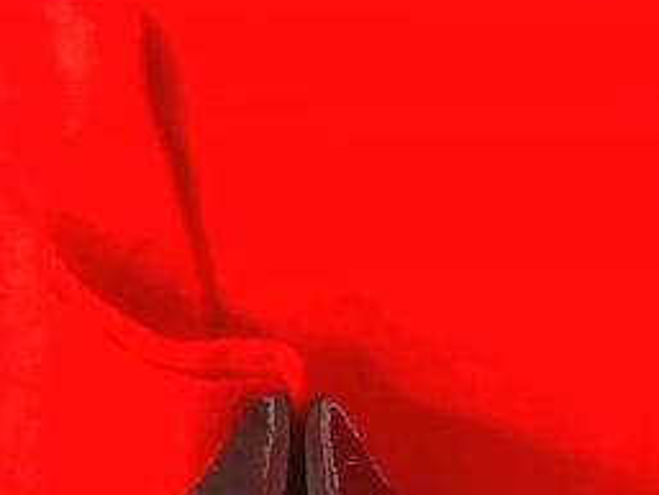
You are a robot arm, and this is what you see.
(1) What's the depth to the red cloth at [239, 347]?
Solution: Around 15.1 centimeters
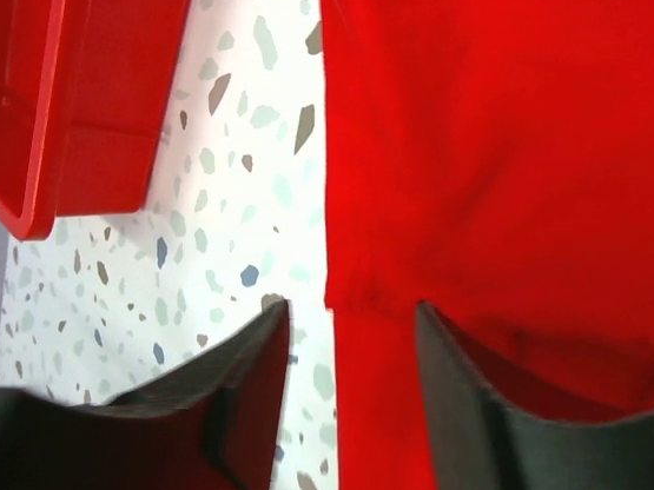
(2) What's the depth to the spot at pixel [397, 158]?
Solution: Around 20.5 centimeters
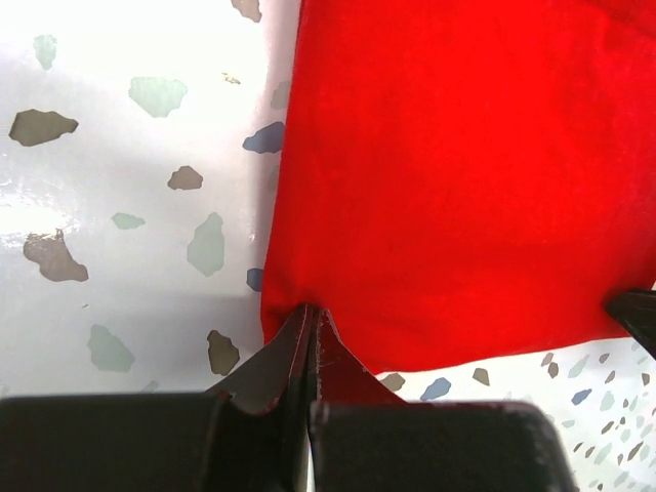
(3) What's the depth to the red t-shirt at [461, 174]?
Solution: Around 15.7 centimeters
